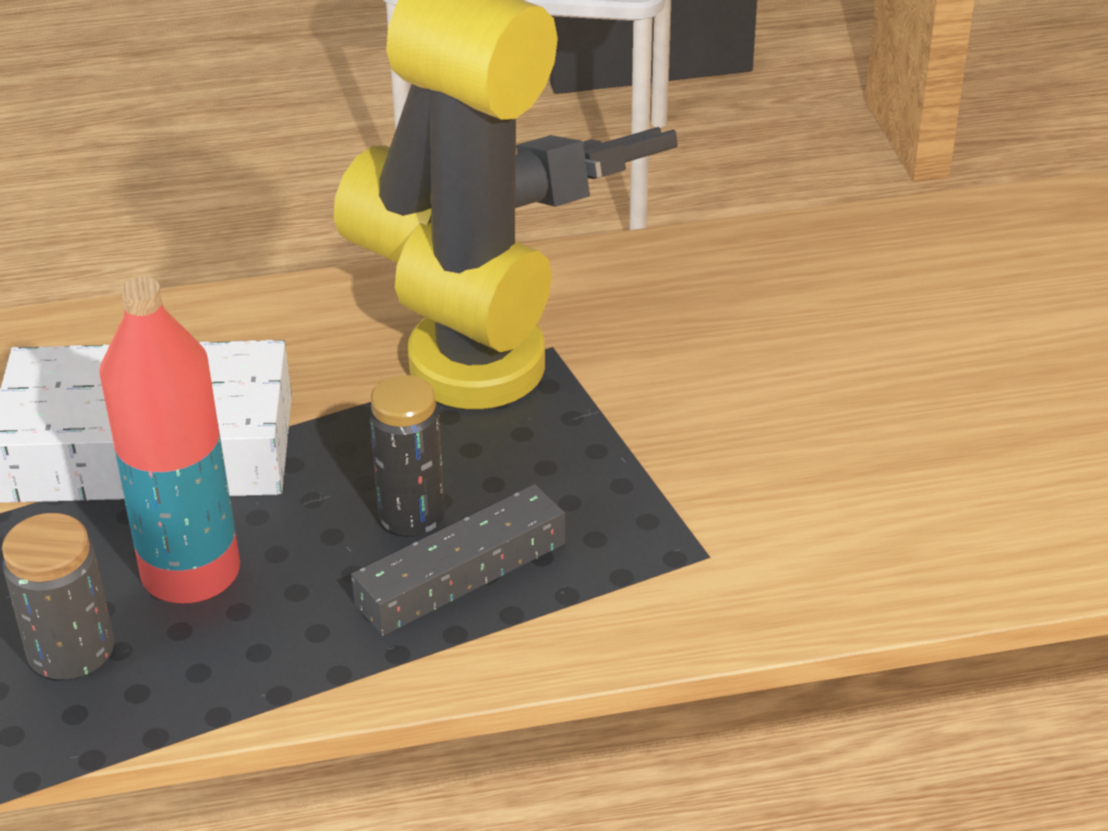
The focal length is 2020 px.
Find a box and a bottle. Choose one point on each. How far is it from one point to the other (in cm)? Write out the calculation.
Box: at (458, 559), depth ~ 174.2 cm
Bottle: at (169, 451), depth ~ 164.6 cm
Gap in the image plane ~ 25.0 cm
Depth gap = 174.2 - 164.6 = 9.6 cm
Distance = sqrt(gap in the image plane**2 + depth gap**2) = sqrt(25.0**2 + 9.6**2) = 26.8 cm
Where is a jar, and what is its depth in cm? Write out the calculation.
Pixel: (407, 455)
Edges: (373, 458), (441, 452)
Size in the image = sqrt((441 - 373)**2 + (458 - 452)**2) = 68 px
Actual size ~ 5.9 cm
Depth = focal length * actual size / size in the image = 2020 * 5.9 / 68 = 175.3 cm
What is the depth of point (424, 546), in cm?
175.4
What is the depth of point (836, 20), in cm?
387.6
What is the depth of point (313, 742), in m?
1.65
